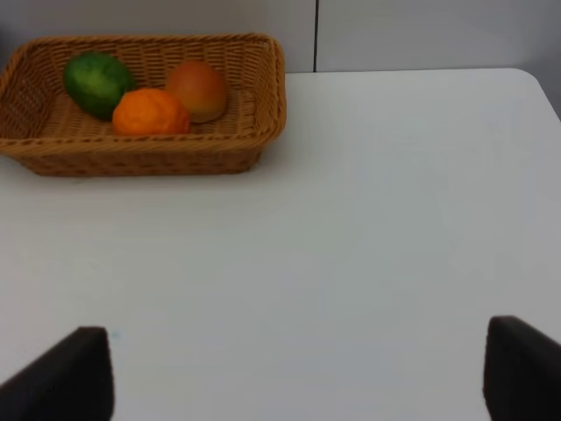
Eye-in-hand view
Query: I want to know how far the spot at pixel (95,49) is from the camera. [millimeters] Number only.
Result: 606
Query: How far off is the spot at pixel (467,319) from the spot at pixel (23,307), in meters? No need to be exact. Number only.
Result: 0.36
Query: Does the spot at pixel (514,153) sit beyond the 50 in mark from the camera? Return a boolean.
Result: False
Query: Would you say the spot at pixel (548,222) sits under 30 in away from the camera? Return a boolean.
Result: True
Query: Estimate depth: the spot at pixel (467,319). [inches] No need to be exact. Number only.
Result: 17
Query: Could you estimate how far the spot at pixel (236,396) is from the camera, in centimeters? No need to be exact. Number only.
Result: 39
